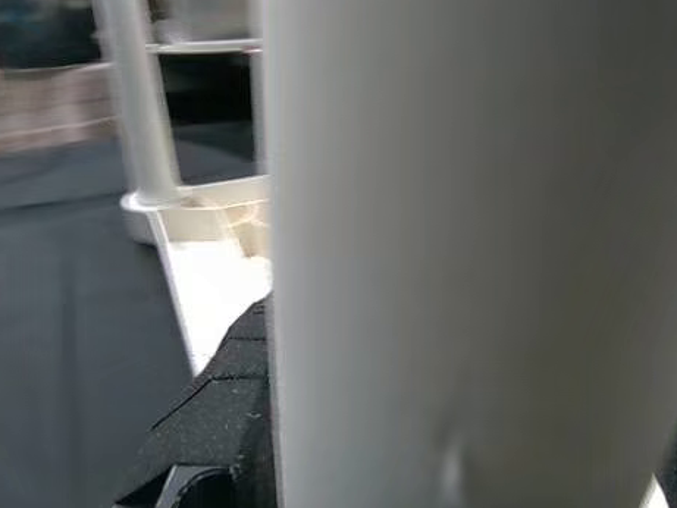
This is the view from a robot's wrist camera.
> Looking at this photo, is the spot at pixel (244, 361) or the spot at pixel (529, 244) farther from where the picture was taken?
the spot at pixel (244, 361)
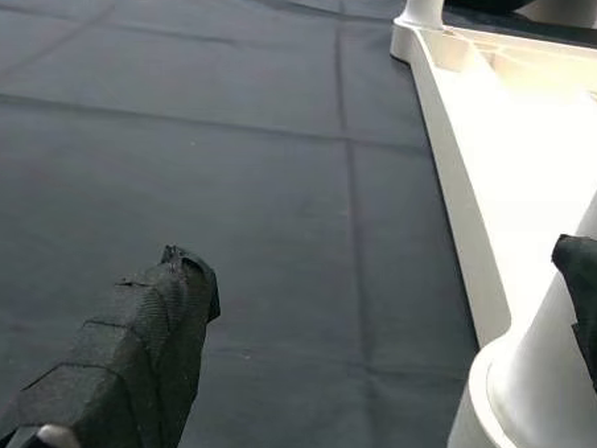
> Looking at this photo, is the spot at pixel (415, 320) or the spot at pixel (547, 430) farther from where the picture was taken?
the spot at pixel (415, 320)
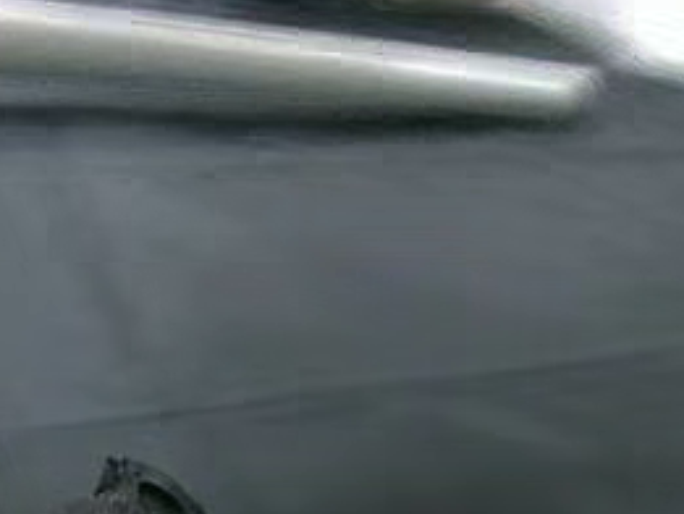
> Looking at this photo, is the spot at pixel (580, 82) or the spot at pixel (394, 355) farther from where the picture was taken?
the spot at pixel (580, 82)
